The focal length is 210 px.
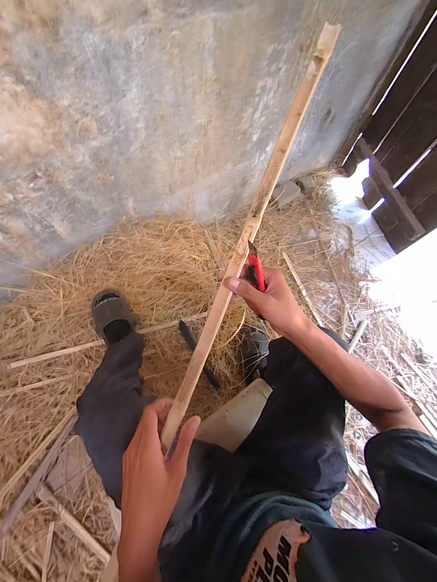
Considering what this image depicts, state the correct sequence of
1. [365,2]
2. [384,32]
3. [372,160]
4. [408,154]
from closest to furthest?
1. [365,2]
2. [384,32]
3. [408,154]
4. [372,160]

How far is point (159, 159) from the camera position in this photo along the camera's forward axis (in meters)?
0.744

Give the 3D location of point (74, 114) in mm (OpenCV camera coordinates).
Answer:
(-365, -445, 522)

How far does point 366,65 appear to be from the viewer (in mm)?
966

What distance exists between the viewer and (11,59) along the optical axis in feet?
1.346

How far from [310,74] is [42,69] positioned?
1.798ft

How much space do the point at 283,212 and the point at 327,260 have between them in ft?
1.291

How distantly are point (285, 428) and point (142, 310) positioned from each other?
2.136ft

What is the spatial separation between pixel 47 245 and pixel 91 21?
610 millimetres

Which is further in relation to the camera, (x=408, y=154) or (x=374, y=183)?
(x=374, y=183)

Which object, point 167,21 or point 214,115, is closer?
point 167,21

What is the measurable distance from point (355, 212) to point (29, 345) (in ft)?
5.974

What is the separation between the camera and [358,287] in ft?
3.630

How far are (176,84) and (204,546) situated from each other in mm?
1097

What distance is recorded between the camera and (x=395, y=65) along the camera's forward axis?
103.5 cm

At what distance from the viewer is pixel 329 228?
1.264 metres

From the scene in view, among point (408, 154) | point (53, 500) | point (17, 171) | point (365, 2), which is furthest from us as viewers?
point (408, 154)

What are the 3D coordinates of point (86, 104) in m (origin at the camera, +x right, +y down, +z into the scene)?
(-0.333, -0.472, 0.523)

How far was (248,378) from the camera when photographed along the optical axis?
2.676 feet

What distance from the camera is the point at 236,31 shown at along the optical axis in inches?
22.89

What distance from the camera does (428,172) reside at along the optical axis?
0.977 meters

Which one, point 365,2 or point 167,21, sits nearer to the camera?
point 167,21

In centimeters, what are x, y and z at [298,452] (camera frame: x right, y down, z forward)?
(18.0, 36.7, 46.9)
